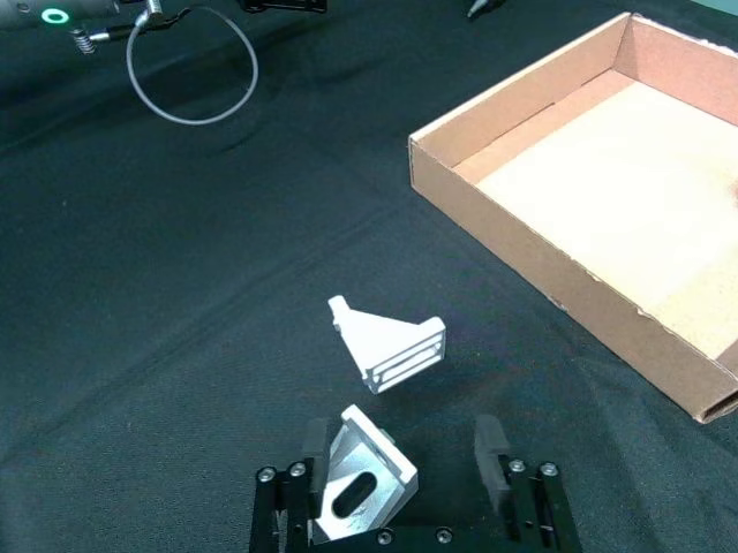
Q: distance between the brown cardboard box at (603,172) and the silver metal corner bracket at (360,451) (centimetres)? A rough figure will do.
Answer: About 23 centimetres.
